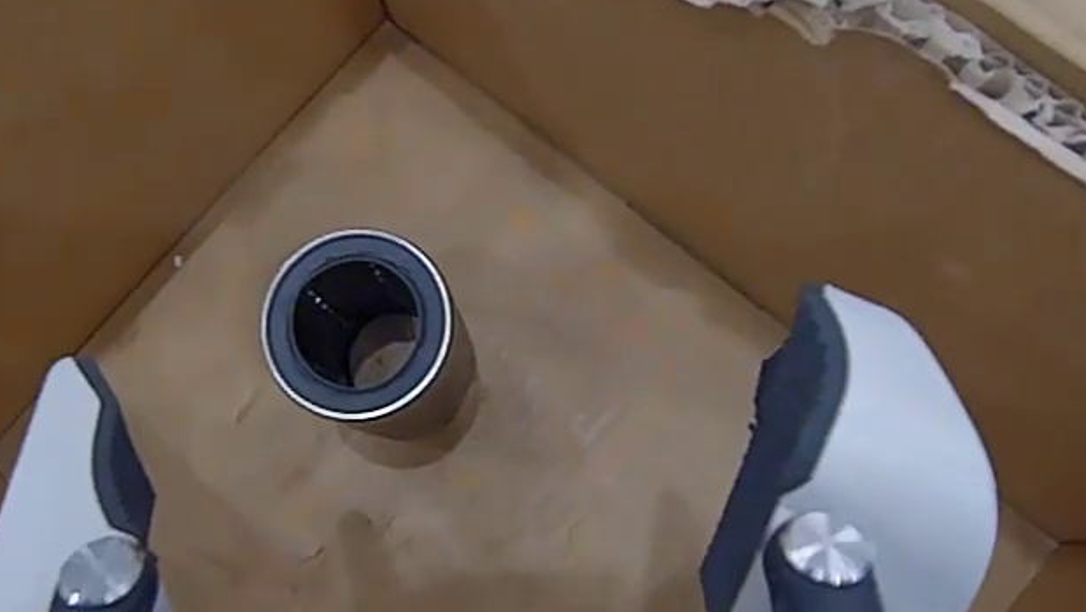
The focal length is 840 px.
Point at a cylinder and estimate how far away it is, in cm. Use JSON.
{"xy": [363, 337], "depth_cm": 27.0}
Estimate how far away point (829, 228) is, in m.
0.203
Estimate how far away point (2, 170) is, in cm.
21.8
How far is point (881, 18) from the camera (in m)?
0.136
